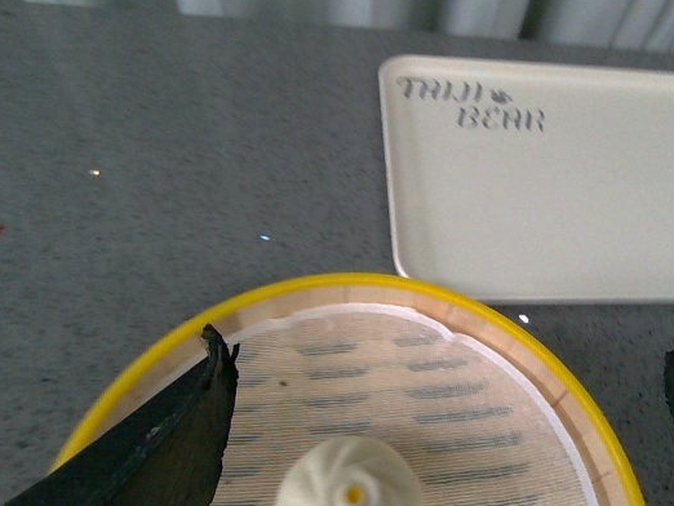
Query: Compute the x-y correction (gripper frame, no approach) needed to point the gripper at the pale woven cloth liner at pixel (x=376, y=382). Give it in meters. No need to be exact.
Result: 0.02 m to the left; 0.11 m down.
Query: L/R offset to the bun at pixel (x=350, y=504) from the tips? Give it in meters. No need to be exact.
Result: 0.03 m to the left.
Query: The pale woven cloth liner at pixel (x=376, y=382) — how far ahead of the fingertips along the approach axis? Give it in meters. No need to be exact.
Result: Approx. 0.11 m.
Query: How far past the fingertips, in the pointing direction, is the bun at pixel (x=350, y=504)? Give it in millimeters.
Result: Approx. 42 mm.
